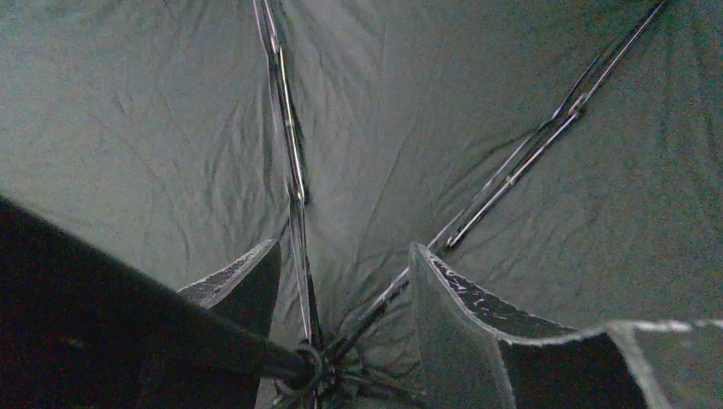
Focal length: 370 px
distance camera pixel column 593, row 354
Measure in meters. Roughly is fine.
0.04 m.

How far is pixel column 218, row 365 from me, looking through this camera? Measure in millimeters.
Looks like 83 mm.

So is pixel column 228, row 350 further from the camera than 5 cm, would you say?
Yes

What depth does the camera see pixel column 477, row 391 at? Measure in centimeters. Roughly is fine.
I'd say 6 cm.

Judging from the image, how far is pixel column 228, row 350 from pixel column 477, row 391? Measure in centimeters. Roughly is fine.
Straight line: 6 cm.

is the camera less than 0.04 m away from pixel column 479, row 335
No

